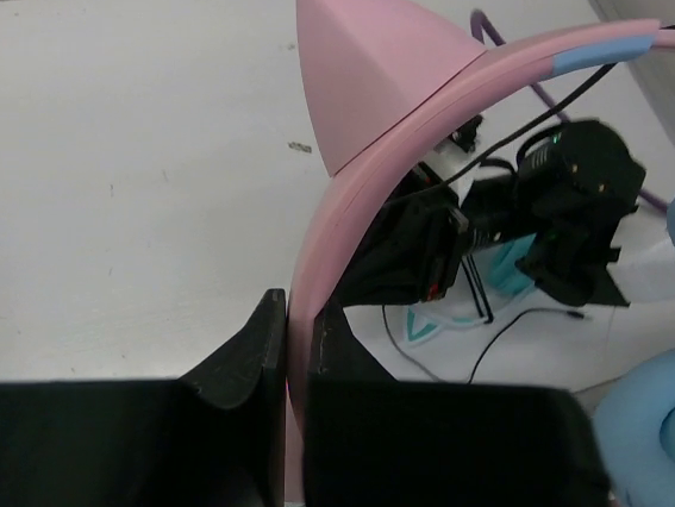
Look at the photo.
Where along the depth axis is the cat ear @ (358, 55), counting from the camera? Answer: The cat ear @ (358, 55) has a depth from the camera of 10.6 centimetres.
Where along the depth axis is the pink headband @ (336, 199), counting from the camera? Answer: The pink headband @ (336, 199) has a depth from the camera of 11.1 centimetres.
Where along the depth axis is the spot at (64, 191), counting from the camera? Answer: The spot at (64, 191) has a depth from the camera of 54.2 centimetres.
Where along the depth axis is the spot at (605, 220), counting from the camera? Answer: The spot at (605, 220) has a depth from the camera of 33.8 centimetres.
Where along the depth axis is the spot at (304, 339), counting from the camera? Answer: The spot at (304, 339) has a depth from the camera of 11.4 centimetres.
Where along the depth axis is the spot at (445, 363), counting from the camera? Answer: The spot at (445, 363) has a depth from the camera of 54.3 centimetres.
